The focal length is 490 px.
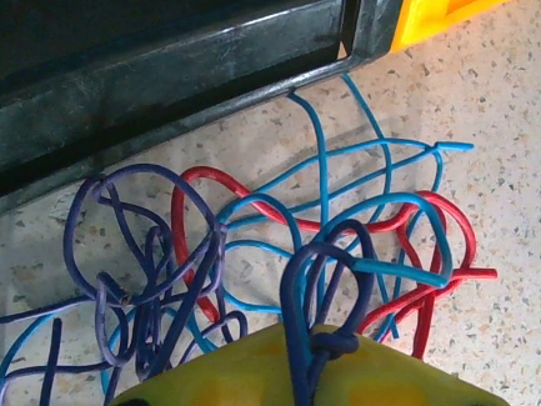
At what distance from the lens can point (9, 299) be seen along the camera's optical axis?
0.125 m

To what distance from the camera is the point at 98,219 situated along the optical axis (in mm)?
131

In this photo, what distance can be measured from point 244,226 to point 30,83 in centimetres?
7.4

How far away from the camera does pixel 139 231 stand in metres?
0.135

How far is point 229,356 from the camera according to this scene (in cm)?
7.8

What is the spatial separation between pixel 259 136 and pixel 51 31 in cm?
6.2

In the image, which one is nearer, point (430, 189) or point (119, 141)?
point (119, 141)

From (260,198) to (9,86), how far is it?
2.90 inches

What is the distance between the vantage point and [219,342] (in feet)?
0.468

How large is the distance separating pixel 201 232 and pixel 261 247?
0.018 meters

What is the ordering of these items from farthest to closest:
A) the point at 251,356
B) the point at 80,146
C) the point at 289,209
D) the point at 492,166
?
the point at 492,166
the point at 289,209
the point at 80,146
the point at 251,356

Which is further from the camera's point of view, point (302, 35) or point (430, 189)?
point (430, 189)

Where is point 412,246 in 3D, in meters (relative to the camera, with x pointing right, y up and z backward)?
(0.049, -0.015, -0.165)

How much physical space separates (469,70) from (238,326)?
12.2 centimetres

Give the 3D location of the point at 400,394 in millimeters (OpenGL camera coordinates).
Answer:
(19, -28, -71)

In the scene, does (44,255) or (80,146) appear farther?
(44,255)

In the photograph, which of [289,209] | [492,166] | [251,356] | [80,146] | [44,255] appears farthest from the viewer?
[492,166]

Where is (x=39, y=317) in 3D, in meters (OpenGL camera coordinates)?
(-0.058, -0.029, -0.127)

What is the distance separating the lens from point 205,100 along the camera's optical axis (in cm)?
10.8

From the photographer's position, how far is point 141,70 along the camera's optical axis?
0.094 metres

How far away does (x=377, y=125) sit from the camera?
0.160 metres

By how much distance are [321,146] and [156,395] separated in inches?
3.84

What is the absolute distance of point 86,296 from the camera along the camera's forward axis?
0.130 m
